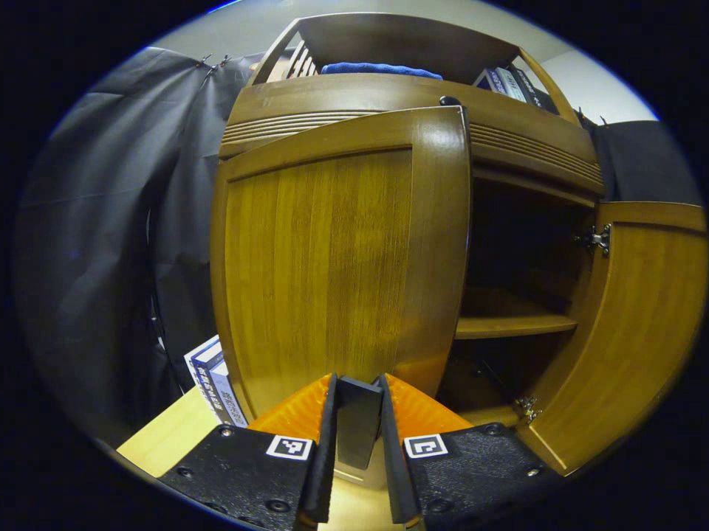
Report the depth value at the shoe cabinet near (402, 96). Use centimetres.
20.6 centimetres

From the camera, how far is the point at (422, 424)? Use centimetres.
7.0 centimetres

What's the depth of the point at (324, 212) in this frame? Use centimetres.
15.3 centimetres

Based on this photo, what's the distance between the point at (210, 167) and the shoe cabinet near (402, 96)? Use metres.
0.599 metres

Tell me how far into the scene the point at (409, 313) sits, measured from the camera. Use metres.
0.134 metres

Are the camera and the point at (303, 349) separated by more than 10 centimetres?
yes

